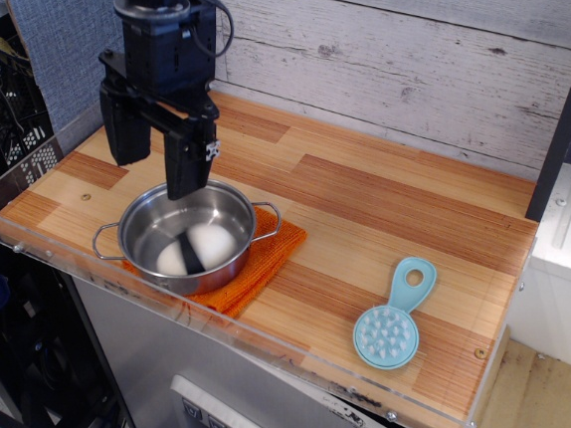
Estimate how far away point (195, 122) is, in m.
0.338
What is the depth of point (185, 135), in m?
0.333
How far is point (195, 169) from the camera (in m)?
0.367
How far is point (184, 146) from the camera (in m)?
0.337
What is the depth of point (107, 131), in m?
0.385
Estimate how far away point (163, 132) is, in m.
0.357
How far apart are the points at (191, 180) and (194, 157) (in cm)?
2.5
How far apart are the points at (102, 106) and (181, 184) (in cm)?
7.5
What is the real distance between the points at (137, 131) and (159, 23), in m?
0.098
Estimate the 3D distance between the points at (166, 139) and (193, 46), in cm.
5.5
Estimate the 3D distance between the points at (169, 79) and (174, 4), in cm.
4.1
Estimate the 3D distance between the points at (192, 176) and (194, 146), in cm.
3.1
